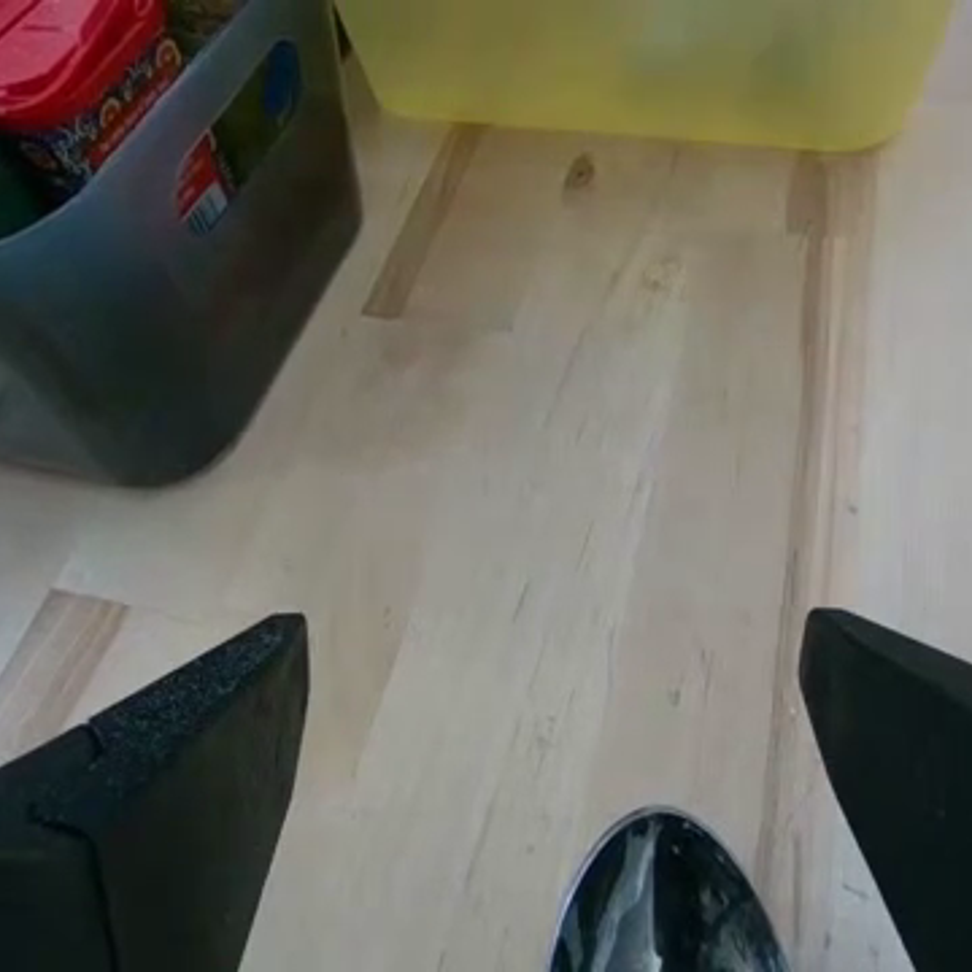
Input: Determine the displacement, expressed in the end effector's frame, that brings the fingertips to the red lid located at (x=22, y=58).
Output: 0.102 meters to the left, then 0.079 meters up, then 0.097 meters forward
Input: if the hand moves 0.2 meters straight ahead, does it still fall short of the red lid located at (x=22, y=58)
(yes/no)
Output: no
